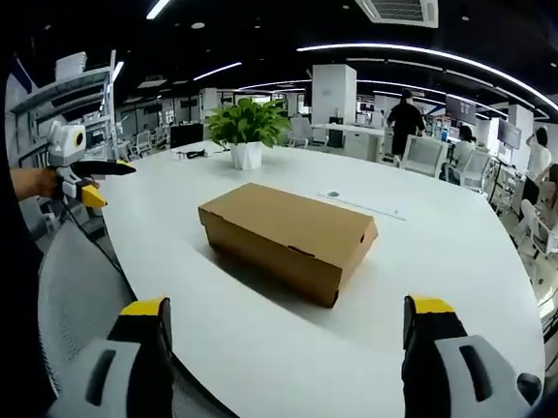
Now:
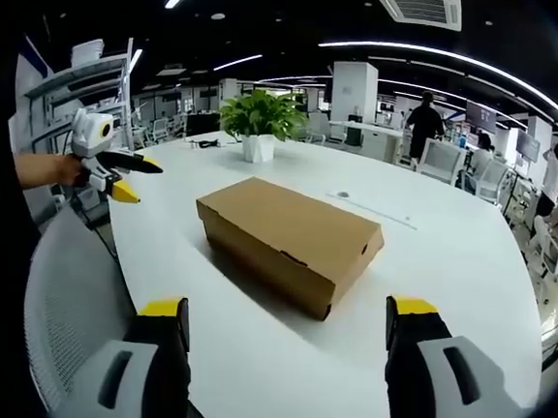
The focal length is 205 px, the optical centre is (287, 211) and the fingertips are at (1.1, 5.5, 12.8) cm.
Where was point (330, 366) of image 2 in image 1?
[343, 346]
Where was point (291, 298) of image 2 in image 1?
[299, 289]
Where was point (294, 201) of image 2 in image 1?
[292, 202]
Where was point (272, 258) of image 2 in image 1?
[279, 254]
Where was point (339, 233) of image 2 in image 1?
[338, 227]
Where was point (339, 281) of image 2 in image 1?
[345, 266]
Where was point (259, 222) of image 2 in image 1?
[263, 222]
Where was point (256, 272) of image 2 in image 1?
[263, 269]
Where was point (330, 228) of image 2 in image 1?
[330, 223]
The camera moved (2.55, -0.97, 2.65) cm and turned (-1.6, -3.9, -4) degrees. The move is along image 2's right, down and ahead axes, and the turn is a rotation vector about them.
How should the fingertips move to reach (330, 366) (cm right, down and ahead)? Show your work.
Match in image 1: (343, 346)
Lens distortion: too large to triangulate
Depth ≈ 19.5 cm
Right of the camera ≈ 5.4 cm
Down from the camera ≈ 19.3 cm
From the fingertips = (right, down, depth) − fingertips = (5.4, 19.3, 19.5) − (1.1, 5.5, 12.8) = (4.3, 13.8, 6.7) cm
If I closed now, would that point be between the fingertips? no
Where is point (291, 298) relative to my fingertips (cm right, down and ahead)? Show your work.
Match in image 1: (299, 289)
Lens distortion: small
Without the rotation = (299, 289) rotated by (1.6, 3.9, 4) degrees = (308, 284)
Shift in x = 308 − 291 = 17 px
Pixels from centre = 308 − 287 = 21 px
Depth = (focal length × move right − pixels from centre × move ahead) / shift = (205 × 2.55 − 21 × 2.65) / 17 = (522.75 − 55.65) / 17 = 467.1 / 17 = 27.5 cm
Right of the camera ≈ 0.5 cm
Down from the camera ≈ 12.6 cm
From the fingertips = (right, down, depth) − fingertips = (0.5, 12.6, 27.5) − (1.1, 5.5, 12.8) = (-0.6, 7.1, 14.7) cm
If I closed now, would that point be between the fingertips? no
